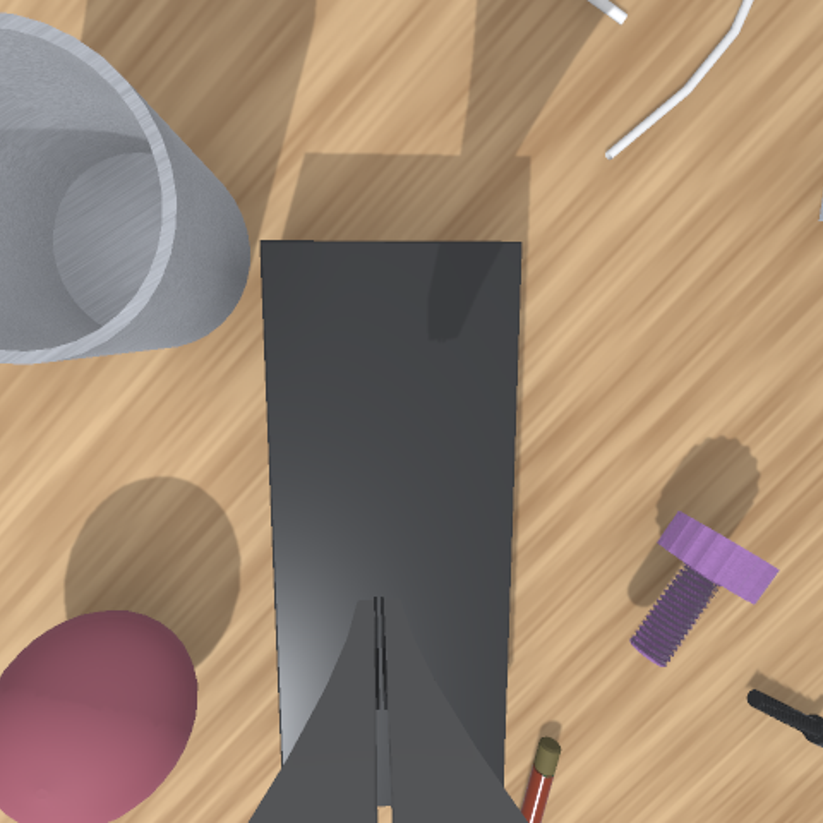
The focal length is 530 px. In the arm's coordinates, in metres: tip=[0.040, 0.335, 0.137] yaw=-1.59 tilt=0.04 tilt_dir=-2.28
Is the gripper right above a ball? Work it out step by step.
Ball: at (88, 719)
Going straight down, the gripper lands at: (370, 515)
Error right in the picture ≈ -0.088 m
Error up in the picture ≈ -0.053 m
Picture right, in the arm's axes = (cos(yaw), sin(yaw)) = (cos(-1.59), sin(-1.59)) = (-0.019, -1.000)
Picture up, in the arm's axes = (-sin(yaw), cos(yaw)) = (1.000, -0.019)
Move = error right × picture right + error up × picture up = -0.088 × (-0.019, -1.000) + (-0.053) × (1.000, -0.019) = (-0.051, 0.089) m
New position = tip + move = (0.040, 0.335) + (-0.051, 0.089) = (-0.011, 0.424) m
Distance to move = √((-0.051)² + 0.089²) = 0.103 m
Lined up (within 0.02 m)? 0.103 ≥ 0.02, so no
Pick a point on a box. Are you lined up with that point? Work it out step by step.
Box: at (393, 463)
Going straight down, the gripper lands at: (370, 515)
Error right in the picture ≈ 0.008 m
Error up in the picture ≈ 0.018 m
Picture right, in the arm's axes = (cos(yaw), sin(yaw)) = (cos(-1.59), sin(-1.59)) = (-0.019, -1.000)
Picture up, in the arm's axes = (-sin(yaw), cos(yaw)) = (1.000, -0.019)
Move = error right × picture right + error up × picture up = 0.008 × (-0.019, -1.000) + 0.018 × (1.000, -0.019) = (0.018, -0.008) m
New position = tip + move = (0.040, 0.335) + (0.018, -0.008) = (0.058, 0.327) m
Distance to move = √(0.018² + (-0.008)²) = 0.01970 m
Lined up (within 0.02 m)? 0.01970 < 0.02, so yes
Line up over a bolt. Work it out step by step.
Bolt: at (696, 587)
Going straight down, the gripper lands at: (370, 515)
Error right in the picture ≈ 0.127 m
Error up in the picture ≈ -0.040 m
Picture right, in the arm's axes = (cos(yaw), sin(yaw)) = (cos(-1.59), sin(-1.59)) = (-0.019, -1.000)
Picture up, in the arm's axes = (-sin(yaw), cos(yaw)) = (1.000, -0.019)
Move = error right × picture right + error up × picture up = 0.127 × (-0.019, -1.000) + (-0.040) × (1.000, -0.019) = (-0.042, -0.126) m
New position = tip + move = (0.040, 0.335) + (-0.042, -0.126) = (-0.002, 0.209) m
Distance to move = √((-0.042)² + (-0.126)²) = 0.133 m
Already lined up (within 0.02 m)? 0.133 ≥ 0.02, so no
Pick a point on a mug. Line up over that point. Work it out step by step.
Mug: at (21, 204)
Going straight down, the gripper lands at: (370, 515)
Error right in the picture ≈ -0.109 m
Error up in the picture ≈ 0.104 m
Picture right, in the arm's axes = (cos(yaw), sin(yaw)) = (cos(-1.59), sin(-1.59)) = (-0.019, -1.000)
Picture up, in the arm's axes = (-sin(yaw), cos(yaw)) = (1.000, -0.019)
Move = error right × picture right + error up × picture up = -0.109 × (-0.019, -1.000) + 0.104 × (1.000, -0.019) = (0.106, 0.107) m
New position = tip + move = (0.040, 0.335) + (0.106, 0.107) = (0.146, 0.442) m
Distance to move = √(0.106² + 0.107²) = 0.151 m
Already lined up (within 0.02 m)? 0.151 ≥ 0.02, so no
